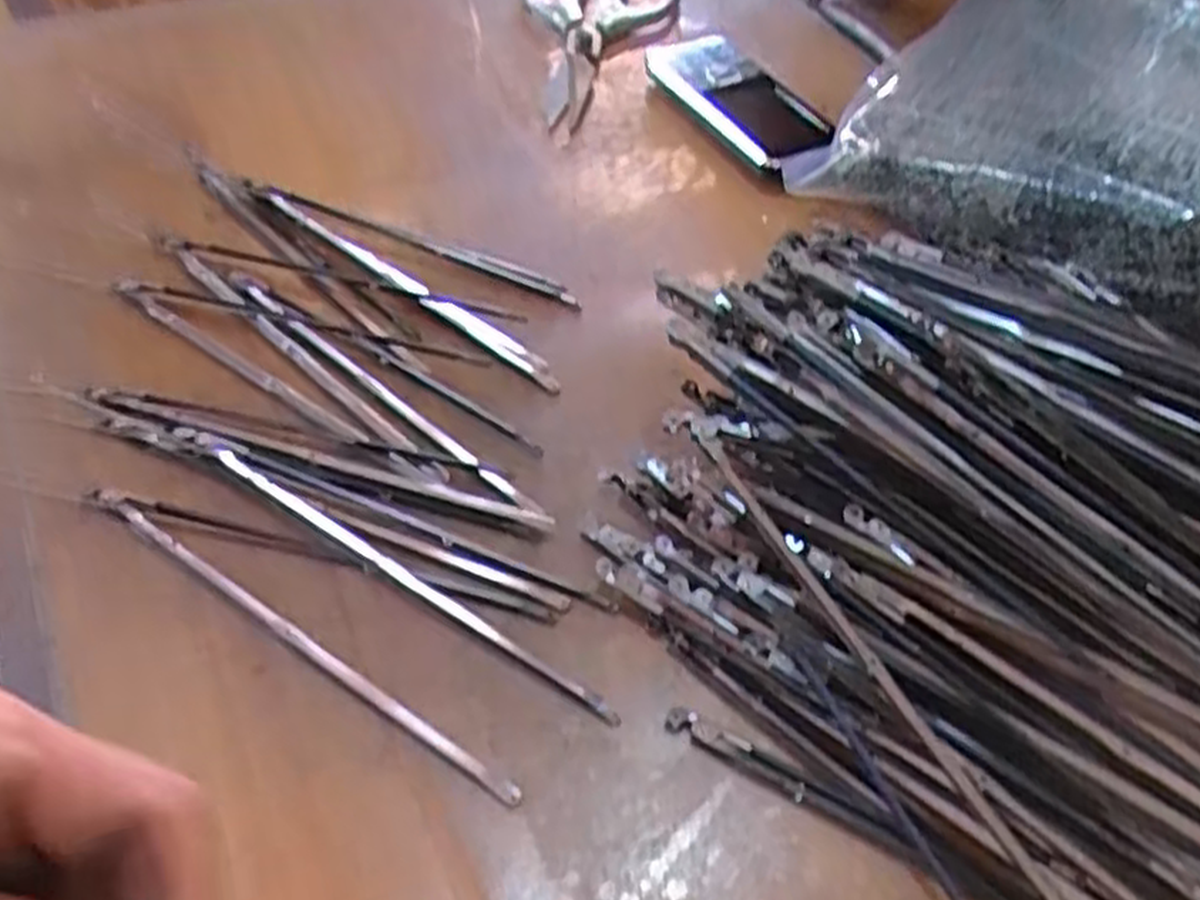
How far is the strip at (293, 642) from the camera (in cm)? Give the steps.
Endpoints: (97, 492), (518, 806)
Real size ≈ 16.9 cm
Size in pixels = √((518 - 97)² + (806 - 492)²) = 525 px
Focal length ≈ 960 px
Depth = focal length × real size / size in pixels = 960 × 16.9 / 525 = 30.9 cm
